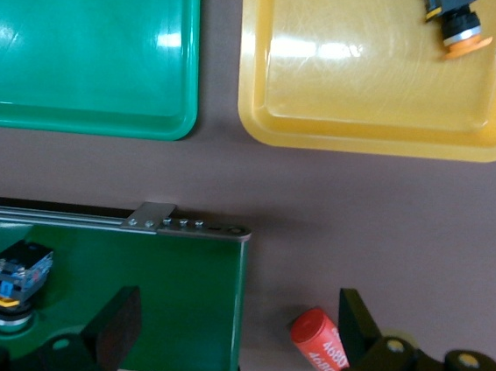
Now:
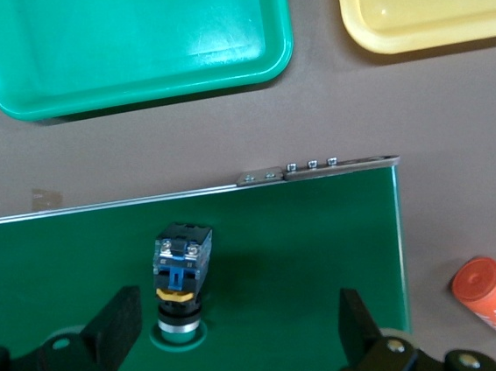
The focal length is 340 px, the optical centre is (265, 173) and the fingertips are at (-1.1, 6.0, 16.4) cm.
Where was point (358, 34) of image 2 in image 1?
[247, 124]
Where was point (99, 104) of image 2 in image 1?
[22, 125]
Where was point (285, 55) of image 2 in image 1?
[186, 125]
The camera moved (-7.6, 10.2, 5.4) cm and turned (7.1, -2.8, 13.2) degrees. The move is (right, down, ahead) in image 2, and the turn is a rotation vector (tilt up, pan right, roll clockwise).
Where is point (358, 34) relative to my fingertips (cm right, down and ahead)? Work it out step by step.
Same point in image 1: (247, 124)
Lens distortion: small
With the camera's turn undone = (247, 124) rotated by (-7.1, 2.8, -13.2) degrees = (258, 170)
Parallax in y = 170 - 34 = 136 px
Pixels from centre = 170 - 173 = -3 px
Depth = (focal length × move down - pixels from centre × move ahead) / parallax = (340 × 10.2 - (-3) × 5.4) / 136 = (3468 - (-16.2)) / 136 = 3484.2 / 136 = 25.6 cm
Right of the camera = (x - centre x) × depth / focal length = (358 - 265) × 25.6 / 340 = 7.0 cm
Down from the camera = (y - centre y) × depth / focal length = (34 - 173) × 25.6 / 340 = -10.5 cm
Offset = (right, down, depth) - fingertips = (7.0, -10.5, 25.6) - (-1.1, 6.0, 16.4) = (8.1, -16.5, 9.2) cm
Is that point where the fingertips would close? no
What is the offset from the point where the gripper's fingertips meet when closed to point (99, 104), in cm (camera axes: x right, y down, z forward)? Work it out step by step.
Same point in image 1: (22, 125)
Lens distortion: small
With the camera's turn undone = (22, 125) rotated by (-7.1, 2.8, -13.2) degrees = (47, 221)
Parallax in y = 221 - 104 = 117 px
Pixels from centre = 221 - 173 = 48 px
Depth = (focal length × move down - pixels from centre × move ahead) / parallax = (340 × 10.2 - 48 × 5.4) / 117 = (3468 - 259.2) / 117 = 3208.8 / 117 = 27.4 cm
Right of the camera ≈ -13.5 cm
Down from the camera ≈ -5.7 cm
Offset = (right, down, depth) - fingertips = (-13.5, -5.7, 27.4) - (-1.1, 6.0, 16.4) = (-12.4, -11.7, 11.0) cm
Is that point where the fingertips would close? no
